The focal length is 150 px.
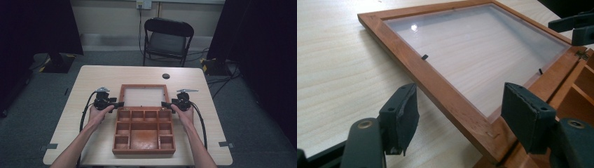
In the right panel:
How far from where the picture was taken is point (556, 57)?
20.5 cm

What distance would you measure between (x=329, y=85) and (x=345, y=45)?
5.0 centimetres

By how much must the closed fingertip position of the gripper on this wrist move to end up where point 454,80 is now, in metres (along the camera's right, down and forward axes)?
(0.000, -0.012, 0.059)

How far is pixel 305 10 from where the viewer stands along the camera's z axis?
0.547ft

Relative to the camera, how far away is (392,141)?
6.8 centimetres

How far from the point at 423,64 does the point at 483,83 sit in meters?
0.08

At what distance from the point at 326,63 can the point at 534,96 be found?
0.561 feet

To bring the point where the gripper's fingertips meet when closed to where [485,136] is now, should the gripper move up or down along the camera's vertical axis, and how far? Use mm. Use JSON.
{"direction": "down", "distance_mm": 23}

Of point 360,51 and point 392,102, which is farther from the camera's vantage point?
point 360,51

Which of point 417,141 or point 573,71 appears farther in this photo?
point 573,71

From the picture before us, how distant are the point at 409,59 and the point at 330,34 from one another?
10.1 centimetres

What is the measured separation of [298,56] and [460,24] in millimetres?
202

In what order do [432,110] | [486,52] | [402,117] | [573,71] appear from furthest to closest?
1. [486,52]
2. [573,71]
3. [432,110]
4. [402,117]

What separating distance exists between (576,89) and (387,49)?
7.54 inches

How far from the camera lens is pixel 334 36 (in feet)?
0.53

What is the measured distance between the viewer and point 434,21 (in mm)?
223

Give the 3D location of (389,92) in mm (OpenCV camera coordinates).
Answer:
(-54, 8, 145)

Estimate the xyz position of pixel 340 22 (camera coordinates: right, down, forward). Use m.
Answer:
(-0.121, -0.070, 0.172)

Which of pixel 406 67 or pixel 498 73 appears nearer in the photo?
pixel 406 67

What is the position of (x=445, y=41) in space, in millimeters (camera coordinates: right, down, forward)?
(-1, -58, 206)

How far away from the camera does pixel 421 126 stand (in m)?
0.14

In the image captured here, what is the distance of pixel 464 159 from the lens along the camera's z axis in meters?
0.13

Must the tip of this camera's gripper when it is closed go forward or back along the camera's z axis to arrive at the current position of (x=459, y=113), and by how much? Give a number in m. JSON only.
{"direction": "back", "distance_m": 0.019}

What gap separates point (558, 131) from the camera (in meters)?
0.06

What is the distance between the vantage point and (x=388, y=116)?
6.8 cm

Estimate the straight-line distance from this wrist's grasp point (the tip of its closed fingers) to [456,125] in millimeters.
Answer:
27

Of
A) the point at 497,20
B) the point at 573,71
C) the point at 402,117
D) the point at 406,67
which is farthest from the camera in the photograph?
the point at 497,20
